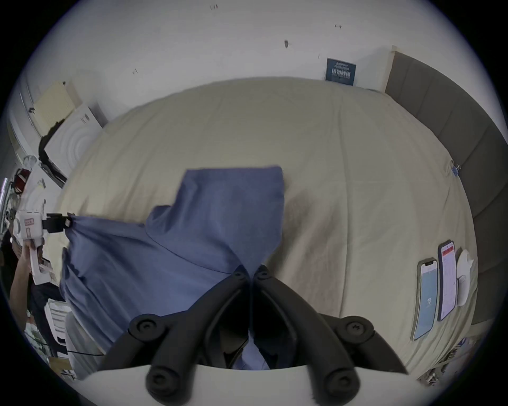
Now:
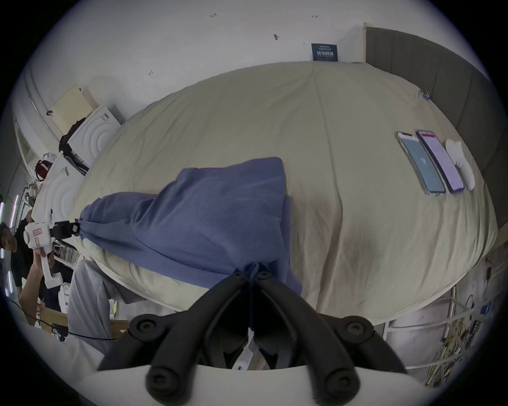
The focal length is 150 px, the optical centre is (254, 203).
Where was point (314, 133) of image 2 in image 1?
[330, 285]
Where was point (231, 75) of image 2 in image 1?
[224, 92]
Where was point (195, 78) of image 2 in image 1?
[184, 83]
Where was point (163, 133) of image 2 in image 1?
[128, 194]
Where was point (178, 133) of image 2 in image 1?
[143, 211]
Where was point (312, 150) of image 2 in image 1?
hidden
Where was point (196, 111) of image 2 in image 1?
[168, 167]
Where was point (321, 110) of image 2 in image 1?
[348, 225]
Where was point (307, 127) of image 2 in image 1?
[324, 273]
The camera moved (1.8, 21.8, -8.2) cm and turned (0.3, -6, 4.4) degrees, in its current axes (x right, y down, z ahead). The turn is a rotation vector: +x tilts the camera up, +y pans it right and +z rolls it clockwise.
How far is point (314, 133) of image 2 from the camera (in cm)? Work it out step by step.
Same point in image 1: (330, 285)
Lens distortion: too large to triangulate
Estimated depth: about 22.8 cm
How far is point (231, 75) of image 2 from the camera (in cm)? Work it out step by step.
Same point in image 1: (224, 92)
Lens distortion: too large to triangulate
Estimated depth: about 58.4 cm
